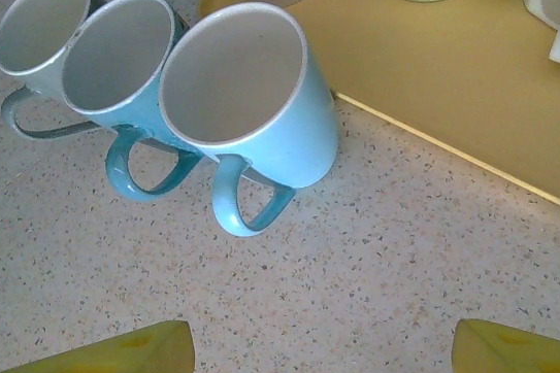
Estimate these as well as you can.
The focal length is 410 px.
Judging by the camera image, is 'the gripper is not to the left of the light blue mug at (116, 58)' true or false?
True.
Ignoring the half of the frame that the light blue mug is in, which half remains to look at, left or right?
Right.
